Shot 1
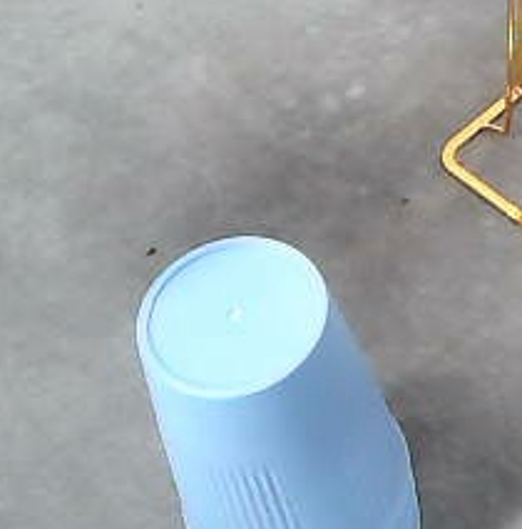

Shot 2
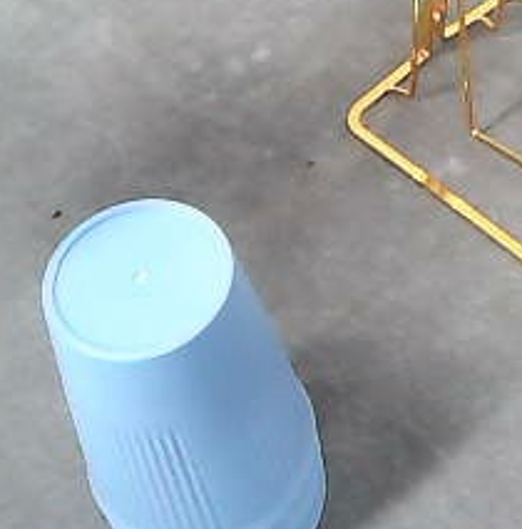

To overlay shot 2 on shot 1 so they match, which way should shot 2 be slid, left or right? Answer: Right
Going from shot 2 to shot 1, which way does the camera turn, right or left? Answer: Left
